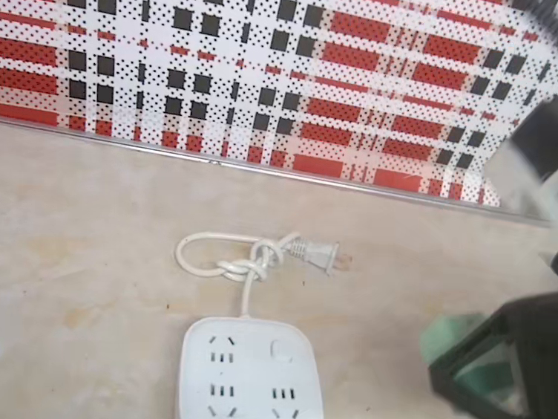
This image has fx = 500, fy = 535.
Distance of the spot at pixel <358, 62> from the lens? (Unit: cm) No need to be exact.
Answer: 60 cm.
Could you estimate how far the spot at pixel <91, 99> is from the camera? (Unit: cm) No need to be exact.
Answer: 60 cm.
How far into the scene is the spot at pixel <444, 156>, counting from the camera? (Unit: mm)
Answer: 683 mm.
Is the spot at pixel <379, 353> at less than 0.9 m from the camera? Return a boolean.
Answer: True
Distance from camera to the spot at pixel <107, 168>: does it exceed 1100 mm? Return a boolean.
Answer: False
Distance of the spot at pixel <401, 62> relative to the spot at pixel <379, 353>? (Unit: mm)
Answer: 333 mm.
